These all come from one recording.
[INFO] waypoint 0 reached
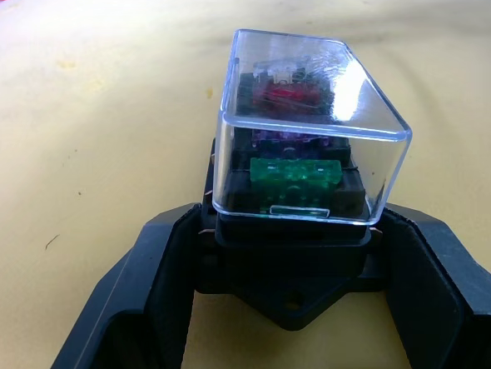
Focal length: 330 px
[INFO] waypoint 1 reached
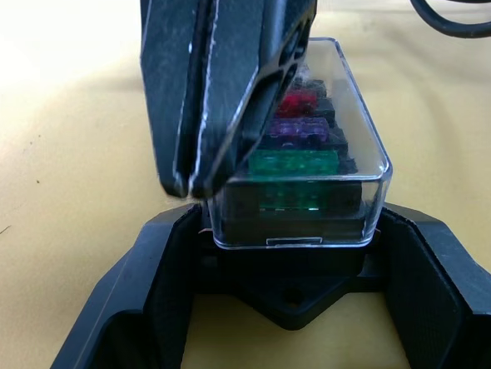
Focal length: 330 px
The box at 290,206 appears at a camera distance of 3 inches.
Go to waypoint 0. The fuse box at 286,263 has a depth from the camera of 3 inches.
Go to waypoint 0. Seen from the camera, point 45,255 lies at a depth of 4 inches.
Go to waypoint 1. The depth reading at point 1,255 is 4 inches.
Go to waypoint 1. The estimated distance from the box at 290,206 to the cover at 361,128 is 1 inch.
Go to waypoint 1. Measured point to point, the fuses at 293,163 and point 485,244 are 3 inches apart.
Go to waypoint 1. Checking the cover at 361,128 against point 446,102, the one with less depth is the cover at 361,128.
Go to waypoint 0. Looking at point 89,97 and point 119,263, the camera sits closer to point 119,263.
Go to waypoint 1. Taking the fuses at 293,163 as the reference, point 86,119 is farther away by 4 inches.
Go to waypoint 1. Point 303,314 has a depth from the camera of 3 inches.
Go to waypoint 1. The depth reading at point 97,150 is 5 inches.
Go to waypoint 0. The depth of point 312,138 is 3 inches.
